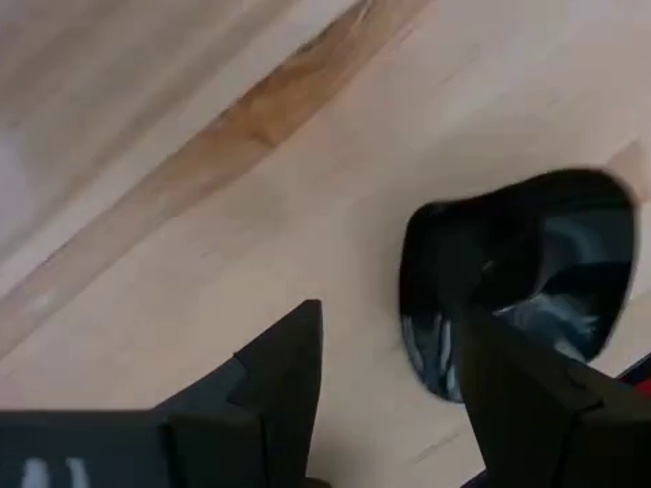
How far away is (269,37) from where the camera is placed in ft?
0.345

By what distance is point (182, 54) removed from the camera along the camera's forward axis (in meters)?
0.102

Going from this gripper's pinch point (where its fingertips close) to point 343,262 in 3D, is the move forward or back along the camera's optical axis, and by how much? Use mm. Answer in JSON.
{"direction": "forward", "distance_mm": 35}

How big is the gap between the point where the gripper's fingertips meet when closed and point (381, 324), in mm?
55

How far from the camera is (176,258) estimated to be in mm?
127

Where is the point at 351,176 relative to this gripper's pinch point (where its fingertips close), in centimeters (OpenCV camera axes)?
(-0.9, -4.0, 2.1)

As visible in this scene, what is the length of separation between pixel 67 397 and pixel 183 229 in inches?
2.69

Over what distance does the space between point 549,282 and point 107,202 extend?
14.4 cm

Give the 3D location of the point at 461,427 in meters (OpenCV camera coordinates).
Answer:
(0.068, 0.091, 0.212)

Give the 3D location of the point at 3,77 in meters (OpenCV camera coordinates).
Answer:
(-0.067, -0.035, 0.096)

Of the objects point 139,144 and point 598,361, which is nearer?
point 139,144

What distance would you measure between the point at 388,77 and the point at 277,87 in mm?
30

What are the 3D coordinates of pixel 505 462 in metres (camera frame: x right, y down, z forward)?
(0.032, 0.039, 0.076)

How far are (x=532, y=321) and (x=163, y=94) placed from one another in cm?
14.1

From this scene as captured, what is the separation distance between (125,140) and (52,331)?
6.0 centimetres

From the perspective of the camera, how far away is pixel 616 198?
0.156 metres

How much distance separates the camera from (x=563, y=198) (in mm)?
149

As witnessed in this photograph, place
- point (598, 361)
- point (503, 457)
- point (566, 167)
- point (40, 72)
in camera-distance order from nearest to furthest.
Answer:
1. point (503, 457)
2. point (40, 72)
3. point (566, 167)
4. point (598, 361)

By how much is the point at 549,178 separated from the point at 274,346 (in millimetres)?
119

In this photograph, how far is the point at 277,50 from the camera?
107 mm

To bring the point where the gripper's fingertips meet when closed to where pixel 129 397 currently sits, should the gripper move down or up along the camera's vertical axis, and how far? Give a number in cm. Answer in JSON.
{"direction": "down", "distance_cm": 3.0}

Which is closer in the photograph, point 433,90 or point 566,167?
point 433,90

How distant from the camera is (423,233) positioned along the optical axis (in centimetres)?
14.4

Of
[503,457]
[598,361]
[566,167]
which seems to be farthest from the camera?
[598,361]

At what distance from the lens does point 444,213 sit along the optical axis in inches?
5.63

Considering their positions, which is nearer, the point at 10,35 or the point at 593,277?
the point at 10,35

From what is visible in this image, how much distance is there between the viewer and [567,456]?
2.29 inches
